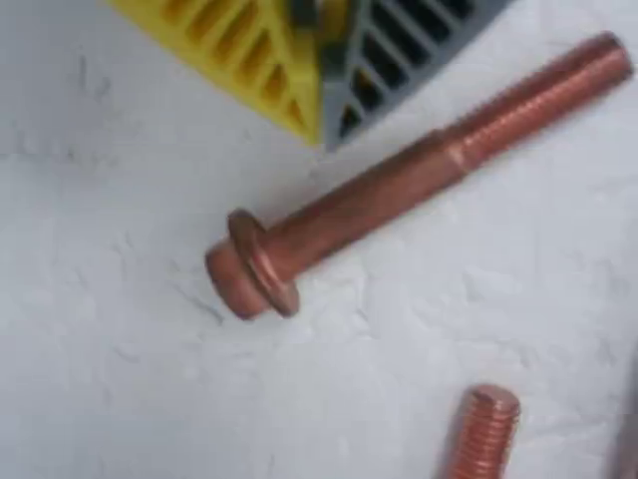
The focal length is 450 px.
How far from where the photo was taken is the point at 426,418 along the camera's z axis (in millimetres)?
161

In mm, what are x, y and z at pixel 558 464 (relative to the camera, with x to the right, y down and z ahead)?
(86, 79, 156)

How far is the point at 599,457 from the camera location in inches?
6.15

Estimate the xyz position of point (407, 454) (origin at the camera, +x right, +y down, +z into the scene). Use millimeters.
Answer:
(34, 76, 158)

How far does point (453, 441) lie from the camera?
0.159 meters

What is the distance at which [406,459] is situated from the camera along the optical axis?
157 mm

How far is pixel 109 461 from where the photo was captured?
0.517 ft

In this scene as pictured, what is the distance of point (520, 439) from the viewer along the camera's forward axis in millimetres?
158

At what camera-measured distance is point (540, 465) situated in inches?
6.12

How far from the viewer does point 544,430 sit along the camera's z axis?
15.9 centimetres

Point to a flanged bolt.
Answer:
(399,190)
